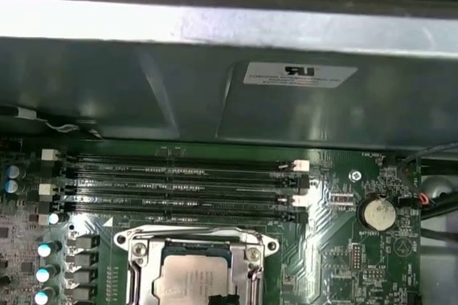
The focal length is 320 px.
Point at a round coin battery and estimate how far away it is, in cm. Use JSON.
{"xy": [376, 212], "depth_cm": 19.8}
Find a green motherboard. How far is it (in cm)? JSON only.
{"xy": [335, 260], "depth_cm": 20.2}
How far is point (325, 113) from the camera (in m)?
0.13
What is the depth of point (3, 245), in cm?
19.9
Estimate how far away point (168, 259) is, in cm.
19.3
